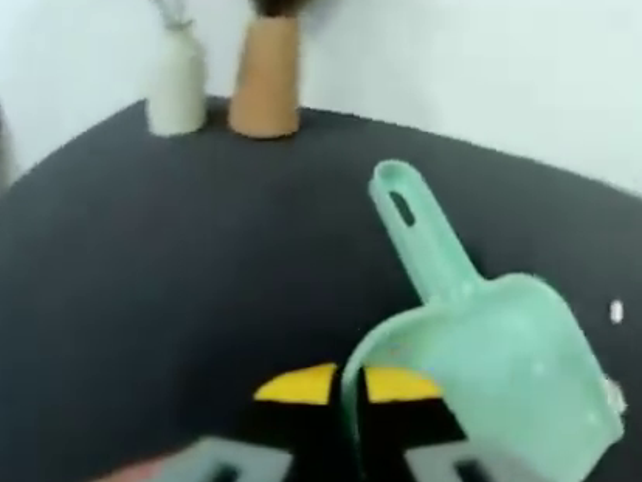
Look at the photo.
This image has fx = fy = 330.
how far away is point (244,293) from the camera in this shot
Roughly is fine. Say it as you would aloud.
eight inches
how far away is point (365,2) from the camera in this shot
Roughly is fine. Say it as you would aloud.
fourteen inches
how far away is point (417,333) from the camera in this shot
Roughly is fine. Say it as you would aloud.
five inches
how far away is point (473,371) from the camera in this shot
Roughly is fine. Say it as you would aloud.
five inches
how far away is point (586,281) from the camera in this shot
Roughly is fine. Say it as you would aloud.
nine inches
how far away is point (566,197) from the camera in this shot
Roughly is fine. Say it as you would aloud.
fourteen inches
